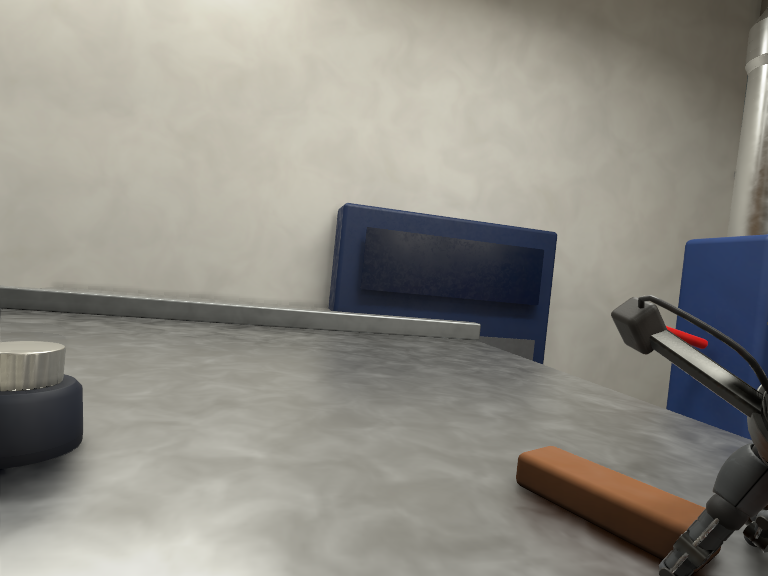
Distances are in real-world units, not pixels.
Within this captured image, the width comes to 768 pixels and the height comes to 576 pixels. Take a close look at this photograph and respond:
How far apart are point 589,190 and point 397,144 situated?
5.424 feet

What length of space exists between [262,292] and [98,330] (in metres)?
2.173

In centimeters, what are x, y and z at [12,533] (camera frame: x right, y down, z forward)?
(-20.3, 13.4, 24.3)

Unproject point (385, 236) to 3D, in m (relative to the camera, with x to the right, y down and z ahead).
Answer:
(0.010, -0.333, 2.870)

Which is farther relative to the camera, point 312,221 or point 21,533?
point 312,221

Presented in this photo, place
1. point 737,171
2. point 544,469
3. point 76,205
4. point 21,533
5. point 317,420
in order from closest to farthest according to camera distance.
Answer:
1. point 21,533
2. point 544,469
3. point 317,420
4. point 737,171
5. point 76,205

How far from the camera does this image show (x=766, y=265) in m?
2.207

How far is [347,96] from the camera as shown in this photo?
3104 mm

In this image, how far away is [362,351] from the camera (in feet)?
3.060

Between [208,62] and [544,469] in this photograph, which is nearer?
[544,469]

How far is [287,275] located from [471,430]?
269.0 cm

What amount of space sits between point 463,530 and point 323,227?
2.914m

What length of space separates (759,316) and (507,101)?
2181 mm

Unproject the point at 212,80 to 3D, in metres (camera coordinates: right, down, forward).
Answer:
(-1.115, -1.349, 2.884)

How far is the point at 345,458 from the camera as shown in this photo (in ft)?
1.262

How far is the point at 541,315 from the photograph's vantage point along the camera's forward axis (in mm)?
3251

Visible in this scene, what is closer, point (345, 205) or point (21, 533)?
point (21, 533)

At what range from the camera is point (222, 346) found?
0.834 metres

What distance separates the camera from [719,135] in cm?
392.7

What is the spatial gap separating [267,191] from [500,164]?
1.762 meters

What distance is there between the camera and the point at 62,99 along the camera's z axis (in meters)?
2.682

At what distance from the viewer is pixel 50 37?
104.40 inches

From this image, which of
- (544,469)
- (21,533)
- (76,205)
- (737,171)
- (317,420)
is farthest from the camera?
(76,205)
